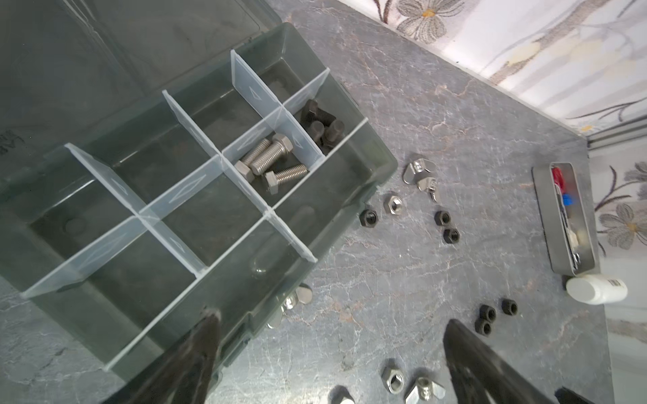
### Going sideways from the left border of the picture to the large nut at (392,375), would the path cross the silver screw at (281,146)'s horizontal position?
yes

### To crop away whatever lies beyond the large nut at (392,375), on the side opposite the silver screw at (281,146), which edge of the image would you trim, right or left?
right

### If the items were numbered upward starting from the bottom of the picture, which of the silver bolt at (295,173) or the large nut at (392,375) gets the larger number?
the silver bolt

